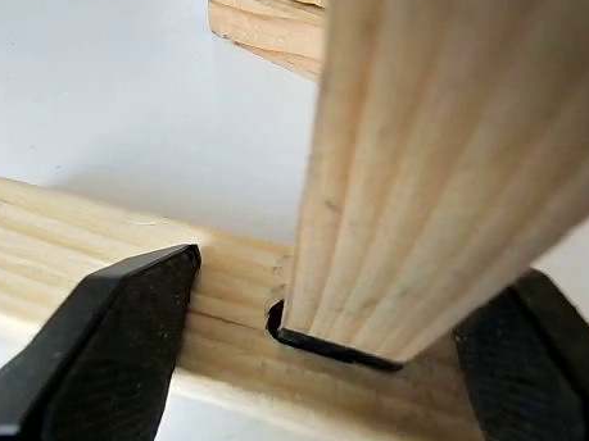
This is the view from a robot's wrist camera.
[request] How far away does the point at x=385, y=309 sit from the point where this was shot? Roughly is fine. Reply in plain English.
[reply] It's 7cm away.
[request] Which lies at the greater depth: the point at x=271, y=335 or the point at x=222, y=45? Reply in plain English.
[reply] The point at x=222, y=45 is more distant.
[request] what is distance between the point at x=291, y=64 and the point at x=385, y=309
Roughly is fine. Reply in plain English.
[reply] It comes to 16cm.
